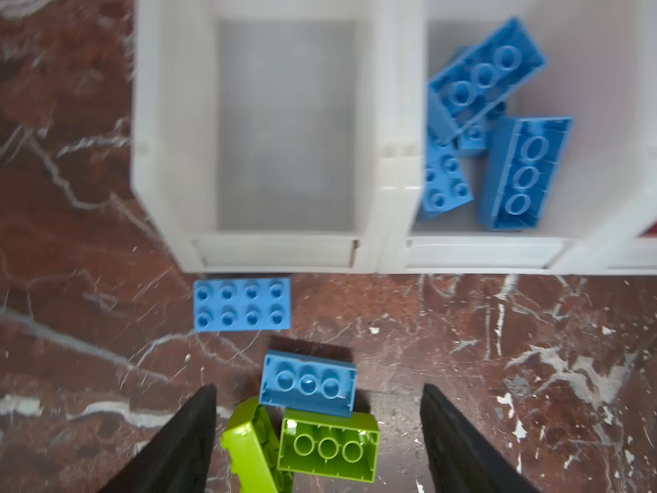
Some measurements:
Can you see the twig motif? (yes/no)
No.
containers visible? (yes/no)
Yes.
